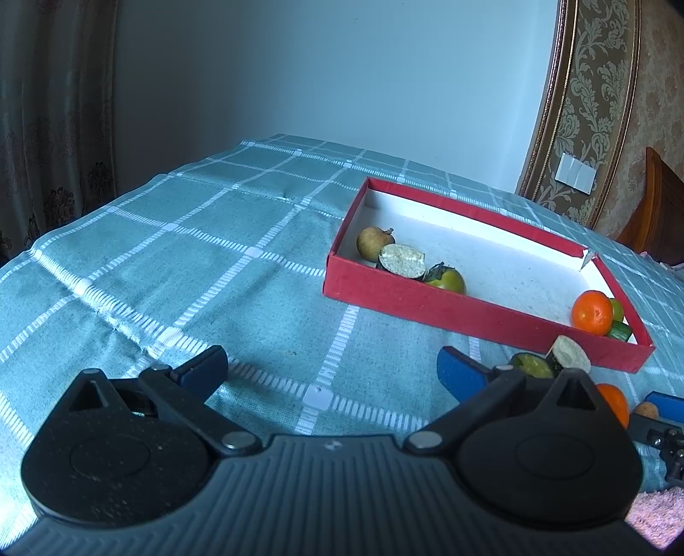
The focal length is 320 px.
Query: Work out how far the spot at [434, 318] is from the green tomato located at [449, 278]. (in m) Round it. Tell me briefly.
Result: Approximately 0.03 m.
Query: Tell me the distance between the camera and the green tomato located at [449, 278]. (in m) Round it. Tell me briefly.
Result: Around 0.20 m.
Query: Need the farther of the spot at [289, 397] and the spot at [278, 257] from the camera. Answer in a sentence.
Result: The spot at [278, 257], it's more distant.
